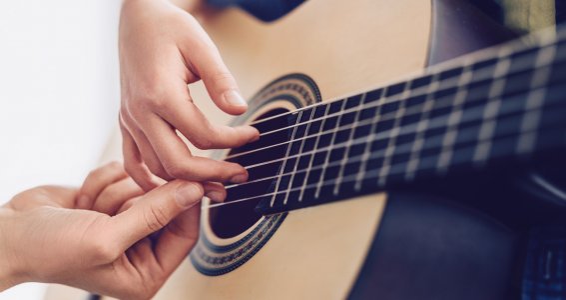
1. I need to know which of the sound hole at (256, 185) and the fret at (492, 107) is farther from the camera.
sound hole
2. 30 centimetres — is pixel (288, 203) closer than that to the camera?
nope
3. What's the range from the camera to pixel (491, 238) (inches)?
14.9
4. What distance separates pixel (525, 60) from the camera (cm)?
32.6
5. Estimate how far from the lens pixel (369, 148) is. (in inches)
14.5
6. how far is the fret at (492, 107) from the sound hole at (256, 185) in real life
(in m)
0.174
